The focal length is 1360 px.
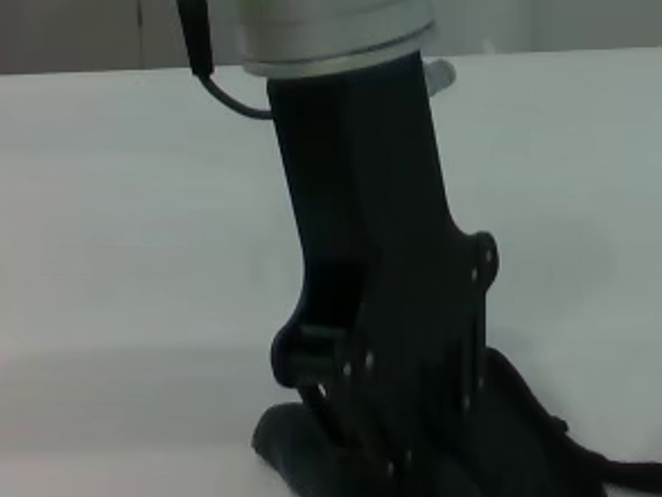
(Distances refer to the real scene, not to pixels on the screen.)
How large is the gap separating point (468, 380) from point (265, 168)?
25.1cm

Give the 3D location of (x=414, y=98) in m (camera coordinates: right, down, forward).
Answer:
(0.022, -0.040, 0.366)

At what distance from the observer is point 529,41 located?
4.736 feet

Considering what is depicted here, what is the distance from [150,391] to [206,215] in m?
0.130

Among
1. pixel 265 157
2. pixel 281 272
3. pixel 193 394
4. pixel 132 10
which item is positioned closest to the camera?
pixel 193 394

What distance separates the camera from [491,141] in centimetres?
68.6

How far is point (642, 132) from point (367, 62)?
15.31 inches

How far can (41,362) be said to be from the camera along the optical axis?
0.499 m

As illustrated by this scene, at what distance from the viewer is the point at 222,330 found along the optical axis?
522 mm

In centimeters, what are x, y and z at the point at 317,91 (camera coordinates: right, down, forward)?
(-0.4, -4.1, 35.5)

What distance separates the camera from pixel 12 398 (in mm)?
480

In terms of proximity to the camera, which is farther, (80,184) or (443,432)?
(80,184)

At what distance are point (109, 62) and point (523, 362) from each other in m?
1.284

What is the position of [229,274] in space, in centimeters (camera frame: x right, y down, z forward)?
(-4.0, 1.0, 55.7)

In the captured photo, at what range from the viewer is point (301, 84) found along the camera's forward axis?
0.357m

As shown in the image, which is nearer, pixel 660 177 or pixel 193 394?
pixel 193 394

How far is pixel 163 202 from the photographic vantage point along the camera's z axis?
608mm

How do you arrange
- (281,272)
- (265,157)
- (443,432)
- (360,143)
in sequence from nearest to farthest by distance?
(360,143) → (443,432) → (281,272) → (265,157)

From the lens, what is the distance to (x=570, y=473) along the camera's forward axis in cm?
44.1

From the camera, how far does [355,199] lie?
36.4cm

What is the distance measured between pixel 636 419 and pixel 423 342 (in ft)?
0.423

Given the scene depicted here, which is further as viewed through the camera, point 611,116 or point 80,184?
point 611,116

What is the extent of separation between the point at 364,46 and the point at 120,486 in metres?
0.172
